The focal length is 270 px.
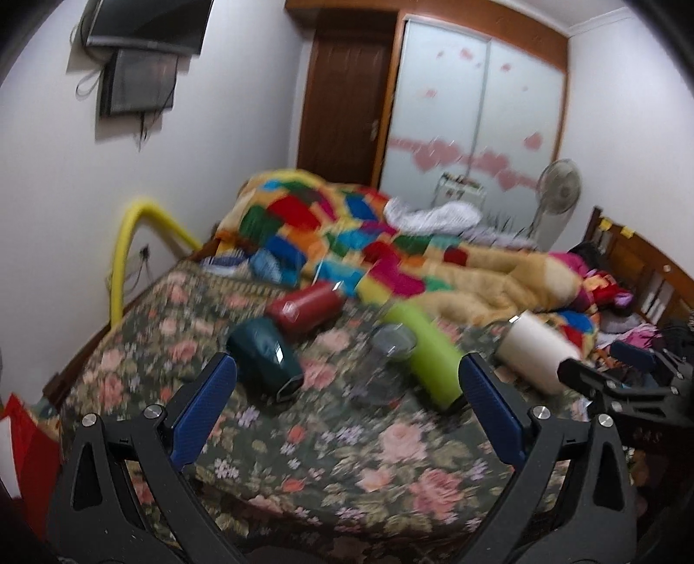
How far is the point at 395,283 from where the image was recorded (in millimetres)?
670

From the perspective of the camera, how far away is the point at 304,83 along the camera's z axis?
228.7 centimetres

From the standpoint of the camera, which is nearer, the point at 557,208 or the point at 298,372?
the point at 298,372

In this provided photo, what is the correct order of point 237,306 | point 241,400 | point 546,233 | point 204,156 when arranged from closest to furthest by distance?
point 241,400, point 237,306, point 204,156, point 546,233

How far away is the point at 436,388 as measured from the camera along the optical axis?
290 millimetres

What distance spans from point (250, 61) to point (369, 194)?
1523 millimetres

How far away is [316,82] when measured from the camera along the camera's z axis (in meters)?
2.272

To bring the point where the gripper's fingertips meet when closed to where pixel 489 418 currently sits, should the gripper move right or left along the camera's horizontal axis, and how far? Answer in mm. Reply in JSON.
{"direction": "right", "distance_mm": 52}

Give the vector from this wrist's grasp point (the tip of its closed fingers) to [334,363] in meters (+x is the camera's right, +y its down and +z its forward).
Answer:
(-0.018, 0.081, 0.226)

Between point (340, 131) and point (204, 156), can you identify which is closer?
point (204, 156)

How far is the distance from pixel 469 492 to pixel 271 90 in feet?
8.758

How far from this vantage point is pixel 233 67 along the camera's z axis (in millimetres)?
1254

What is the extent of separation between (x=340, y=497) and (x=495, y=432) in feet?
0.722

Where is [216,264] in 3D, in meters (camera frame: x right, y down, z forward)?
(-0.388, -0.045, 0.721)

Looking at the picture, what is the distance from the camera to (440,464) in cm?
23.7

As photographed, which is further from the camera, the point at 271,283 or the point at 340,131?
the point at 340,131

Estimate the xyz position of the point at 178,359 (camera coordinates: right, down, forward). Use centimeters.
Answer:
(-26.9, 12.6, 35.0)

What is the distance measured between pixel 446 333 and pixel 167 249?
147.4 cm

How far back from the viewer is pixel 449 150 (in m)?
1.900

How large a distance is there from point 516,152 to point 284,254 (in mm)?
2162

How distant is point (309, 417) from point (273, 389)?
0.057 m

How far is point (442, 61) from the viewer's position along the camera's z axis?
59.64 inches

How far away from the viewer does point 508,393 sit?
75 millimetres

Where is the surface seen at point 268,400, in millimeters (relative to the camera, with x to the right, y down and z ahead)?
(-97, 148, 294)

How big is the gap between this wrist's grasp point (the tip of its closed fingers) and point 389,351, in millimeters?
160

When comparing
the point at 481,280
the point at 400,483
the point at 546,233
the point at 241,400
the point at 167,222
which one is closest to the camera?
the point at 400,483

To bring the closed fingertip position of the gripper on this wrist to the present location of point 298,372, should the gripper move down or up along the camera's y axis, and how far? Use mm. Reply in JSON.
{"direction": "down", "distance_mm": 70}
